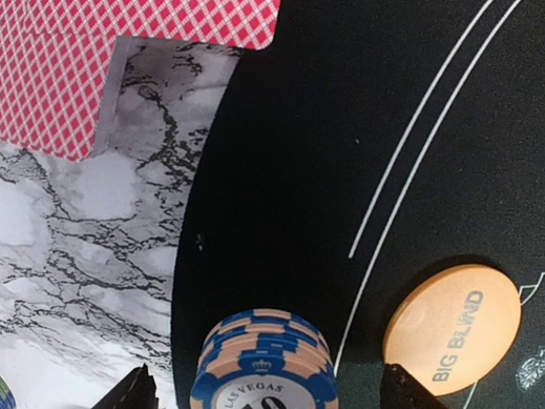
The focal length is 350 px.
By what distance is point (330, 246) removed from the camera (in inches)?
3.68

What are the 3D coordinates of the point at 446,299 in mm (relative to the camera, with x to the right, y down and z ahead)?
(51, 28, 93)

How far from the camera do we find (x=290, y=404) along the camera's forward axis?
0.083m

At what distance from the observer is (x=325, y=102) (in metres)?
0.085

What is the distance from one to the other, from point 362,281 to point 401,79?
0.181 ft

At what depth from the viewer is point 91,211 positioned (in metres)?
0.096

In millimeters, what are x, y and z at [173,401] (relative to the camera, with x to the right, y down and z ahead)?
(-36, 72, 112)

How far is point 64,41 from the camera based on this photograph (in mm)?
67

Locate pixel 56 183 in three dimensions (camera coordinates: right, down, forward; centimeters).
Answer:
(-6.6, -0.6, 9.4)

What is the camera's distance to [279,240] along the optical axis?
0.093 m

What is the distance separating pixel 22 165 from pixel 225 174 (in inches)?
2.66

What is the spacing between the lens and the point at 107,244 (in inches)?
3.86

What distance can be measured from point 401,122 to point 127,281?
3.57 inches

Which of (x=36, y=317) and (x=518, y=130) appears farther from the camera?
(x=36, y=317)

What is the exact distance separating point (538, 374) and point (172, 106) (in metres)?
0.166

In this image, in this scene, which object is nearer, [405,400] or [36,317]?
[405,400]

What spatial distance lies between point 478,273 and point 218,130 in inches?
3.30

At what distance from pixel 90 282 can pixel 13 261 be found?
3.4 centimetres

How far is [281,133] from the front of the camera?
0.087m

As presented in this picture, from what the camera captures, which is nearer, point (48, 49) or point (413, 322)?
point (48, 49)

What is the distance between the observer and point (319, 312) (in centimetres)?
9.8
